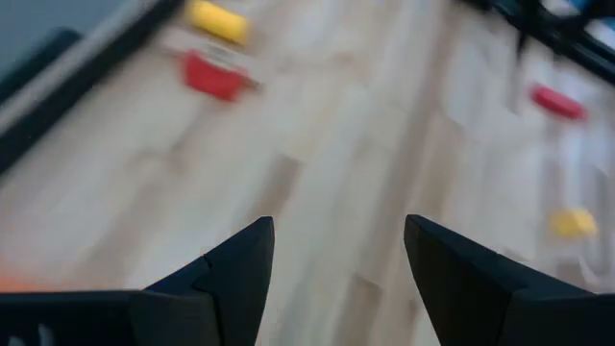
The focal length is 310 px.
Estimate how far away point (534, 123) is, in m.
0.492
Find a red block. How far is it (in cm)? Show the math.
Position in the image: (216, 81)
Edge pixels: (184, 64), (238, 90)
Size in pixels = √((238 − 184)² + (90 − 64)²) = 60 px
Real size ≈ 6.2 cm
Depth = focal length × real size ÷ size in pixels = 310 × 6.2 ÷ 60 = 32.0 cm
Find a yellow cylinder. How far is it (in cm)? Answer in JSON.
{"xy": [209, 17], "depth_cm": 36.3}
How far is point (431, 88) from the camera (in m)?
0.457
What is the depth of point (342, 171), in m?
0.361
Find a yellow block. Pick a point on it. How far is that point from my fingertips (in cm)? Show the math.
Where the fingertips would meet: at (339, 230), depth ≈ 11.0 cm
Yellow block: at (573, 224), depth ≈ 39.7 cm
Ahead = object depth − fingertip depth = 39.7 − 11.0 = 28.7 cm
Right of the fingertips ≈ 32.8 cm
Down from the fingertips ≈ 4.3 cm
Distance = √(ahead² + right² + down²) = √(28.7² + 32.8² + 4.3²) = 43.8 cm
